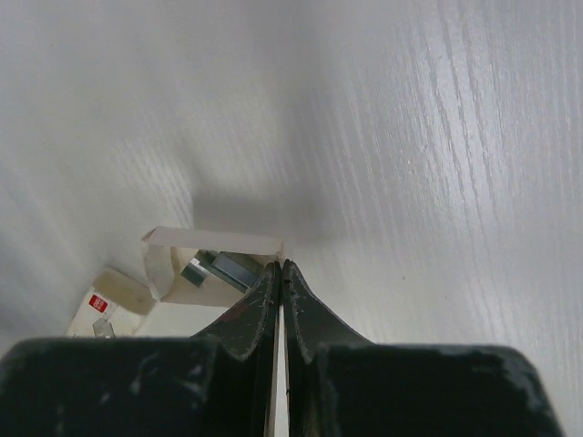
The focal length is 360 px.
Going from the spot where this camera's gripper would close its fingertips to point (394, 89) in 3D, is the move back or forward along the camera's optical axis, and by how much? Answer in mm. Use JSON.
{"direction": "back", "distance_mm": 22}

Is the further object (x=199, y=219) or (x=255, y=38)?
(x=199, y=219)

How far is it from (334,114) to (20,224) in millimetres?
167

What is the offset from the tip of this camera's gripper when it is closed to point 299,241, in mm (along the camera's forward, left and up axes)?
(12, -7, 11)

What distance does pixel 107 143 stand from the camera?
0.501ft

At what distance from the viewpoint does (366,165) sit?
0.141 meters

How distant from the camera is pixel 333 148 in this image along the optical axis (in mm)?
140

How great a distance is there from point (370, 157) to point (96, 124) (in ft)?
0.377

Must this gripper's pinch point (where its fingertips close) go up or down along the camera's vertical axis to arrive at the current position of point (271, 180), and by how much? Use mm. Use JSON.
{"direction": "up", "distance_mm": 37}

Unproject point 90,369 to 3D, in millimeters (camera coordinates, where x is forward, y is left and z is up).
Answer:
(31, 18, -13)

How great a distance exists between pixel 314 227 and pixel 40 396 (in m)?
0.131

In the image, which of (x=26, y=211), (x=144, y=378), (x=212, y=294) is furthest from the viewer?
(x=26, y=211)

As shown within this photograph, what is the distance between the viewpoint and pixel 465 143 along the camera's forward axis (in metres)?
0.132

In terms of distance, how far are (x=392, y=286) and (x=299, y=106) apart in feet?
0.295

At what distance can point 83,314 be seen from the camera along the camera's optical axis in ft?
0.583

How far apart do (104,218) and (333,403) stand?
0.170m

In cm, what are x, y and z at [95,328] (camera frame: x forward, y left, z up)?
(18.0, 10.0, -5.4)

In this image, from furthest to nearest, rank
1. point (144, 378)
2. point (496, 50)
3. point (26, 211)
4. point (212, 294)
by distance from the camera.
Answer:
1. point (26, 211)
2. point (212, 294)
3. point (496, 50)
4. point (144, 378)

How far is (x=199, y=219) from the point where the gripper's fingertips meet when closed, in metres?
0.046

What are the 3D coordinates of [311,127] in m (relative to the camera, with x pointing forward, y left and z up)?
(0.137, -0.008, 0.036)

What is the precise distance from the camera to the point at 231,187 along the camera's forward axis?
0.153 meters

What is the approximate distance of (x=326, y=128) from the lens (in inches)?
5.38

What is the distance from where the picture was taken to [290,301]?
0.099 meters

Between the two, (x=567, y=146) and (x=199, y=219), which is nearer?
(x=567, y=146)

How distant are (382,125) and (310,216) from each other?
47 mm

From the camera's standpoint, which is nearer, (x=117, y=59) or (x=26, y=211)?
(x=117, y=59)

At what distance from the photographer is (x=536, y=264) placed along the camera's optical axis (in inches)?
5.85
